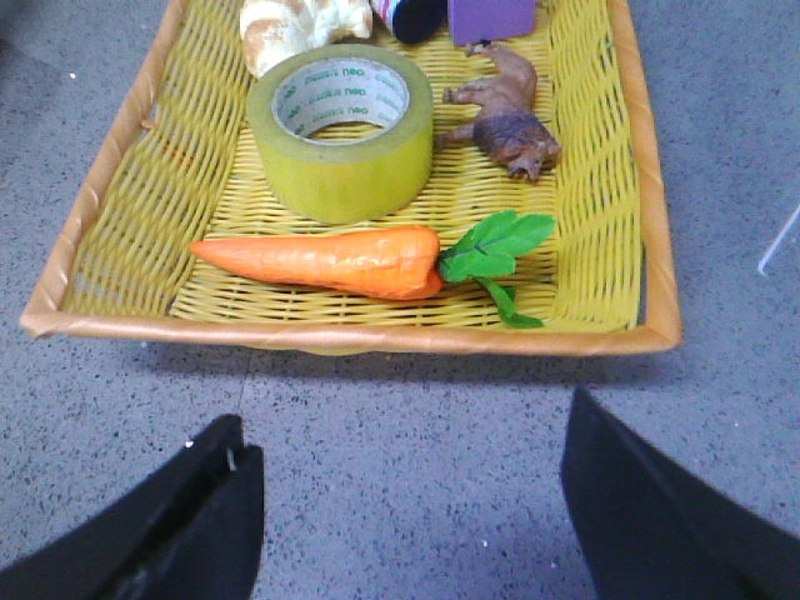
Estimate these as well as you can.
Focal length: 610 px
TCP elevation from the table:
18.8 centimetres.
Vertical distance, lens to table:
30.3 centimetres.
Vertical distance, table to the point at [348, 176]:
5.2 centimetres.
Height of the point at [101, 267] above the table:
5.6 centimetres.
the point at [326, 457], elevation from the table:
0.0 centimetres.
